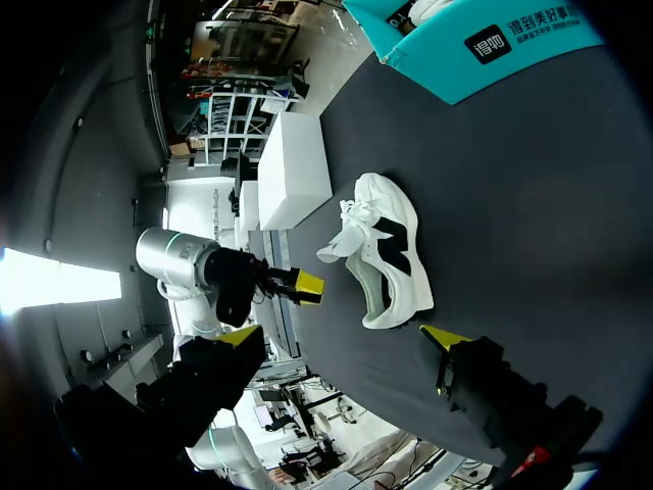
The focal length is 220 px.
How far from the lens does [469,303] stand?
0.283 meters

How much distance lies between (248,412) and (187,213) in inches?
196.00

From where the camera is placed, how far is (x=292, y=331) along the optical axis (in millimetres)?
1272

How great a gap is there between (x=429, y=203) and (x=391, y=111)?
0.218 m

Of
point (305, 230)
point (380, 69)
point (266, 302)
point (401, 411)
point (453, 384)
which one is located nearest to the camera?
point (453, 384)

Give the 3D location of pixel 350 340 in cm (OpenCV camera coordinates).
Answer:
(2.5, 26.2, 59.2)

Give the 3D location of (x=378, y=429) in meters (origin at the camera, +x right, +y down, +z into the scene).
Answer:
(0.400, 1.967, 1.738)

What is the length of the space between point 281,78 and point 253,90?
0.463 m

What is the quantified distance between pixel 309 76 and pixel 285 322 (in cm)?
324.6

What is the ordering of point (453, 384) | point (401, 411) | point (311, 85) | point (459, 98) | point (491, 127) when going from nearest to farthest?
point (453, 384) → point (491, 127) → point (459, 98) → point (401, 411) → point (311, 85)

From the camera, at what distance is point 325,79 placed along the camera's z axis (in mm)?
2003

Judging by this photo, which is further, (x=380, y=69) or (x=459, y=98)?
(x=380, y=69)

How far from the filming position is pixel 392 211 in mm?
354

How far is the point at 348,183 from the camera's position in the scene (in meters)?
0.530

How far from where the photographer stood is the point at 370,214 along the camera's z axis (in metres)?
0.358

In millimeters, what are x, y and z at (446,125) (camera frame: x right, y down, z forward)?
(171, -206, 276)

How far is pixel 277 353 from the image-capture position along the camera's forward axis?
240.7cm

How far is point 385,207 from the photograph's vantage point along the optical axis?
35.8 centimetres

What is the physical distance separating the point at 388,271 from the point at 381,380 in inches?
13.46

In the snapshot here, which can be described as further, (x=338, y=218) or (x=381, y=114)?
(x=338, y=218)

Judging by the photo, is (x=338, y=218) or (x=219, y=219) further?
(x=219, y=219)

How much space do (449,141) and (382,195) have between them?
0.501ft

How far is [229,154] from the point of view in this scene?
4197mm
